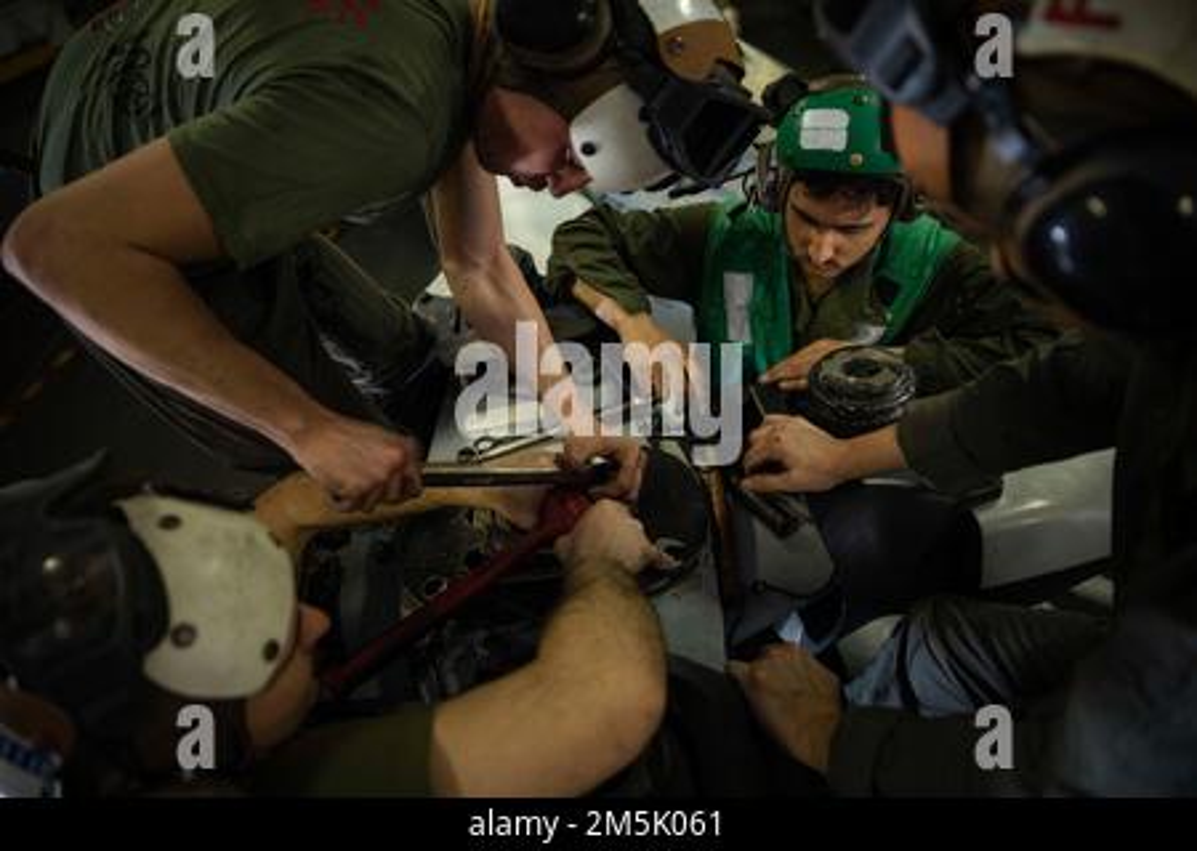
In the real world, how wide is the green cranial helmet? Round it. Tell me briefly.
17cm or so.

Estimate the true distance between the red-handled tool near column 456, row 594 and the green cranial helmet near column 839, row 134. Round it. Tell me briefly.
About 97cm, straight-line.

